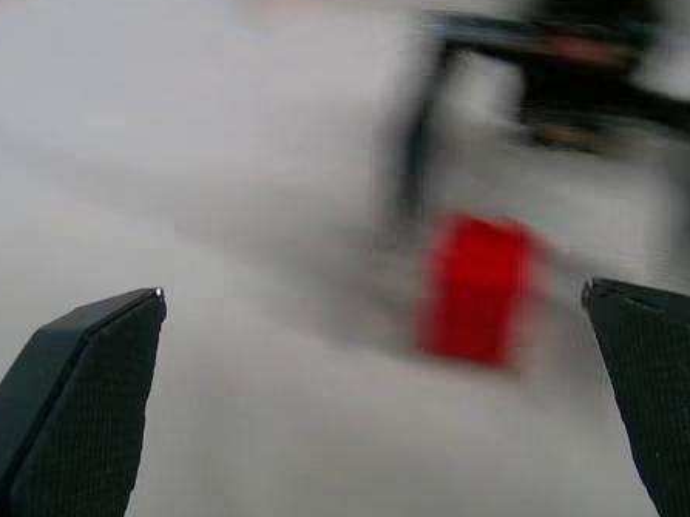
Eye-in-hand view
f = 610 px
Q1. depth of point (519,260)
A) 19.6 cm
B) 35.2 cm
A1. A)

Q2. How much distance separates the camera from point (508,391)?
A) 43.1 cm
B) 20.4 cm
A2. B)

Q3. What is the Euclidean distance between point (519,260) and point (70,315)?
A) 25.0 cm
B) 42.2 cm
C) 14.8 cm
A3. C)

